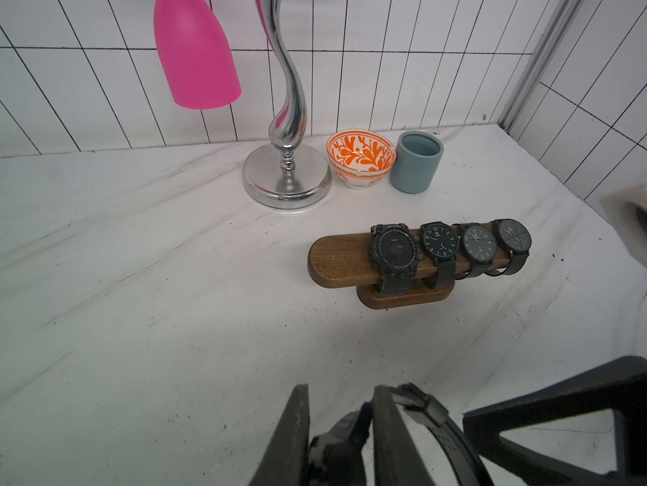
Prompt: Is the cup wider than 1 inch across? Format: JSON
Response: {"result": true}

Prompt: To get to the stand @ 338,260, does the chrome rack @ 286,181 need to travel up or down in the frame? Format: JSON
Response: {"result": "down"}

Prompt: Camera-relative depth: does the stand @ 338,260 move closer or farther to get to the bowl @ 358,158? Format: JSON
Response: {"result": "farther"}

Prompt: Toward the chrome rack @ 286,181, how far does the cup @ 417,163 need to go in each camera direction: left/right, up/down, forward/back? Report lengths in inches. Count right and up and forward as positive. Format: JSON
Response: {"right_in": -8.0, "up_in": -1.1, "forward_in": -0.2}

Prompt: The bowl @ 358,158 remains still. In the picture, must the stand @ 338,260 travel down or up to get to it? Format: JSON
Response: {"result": "up"}

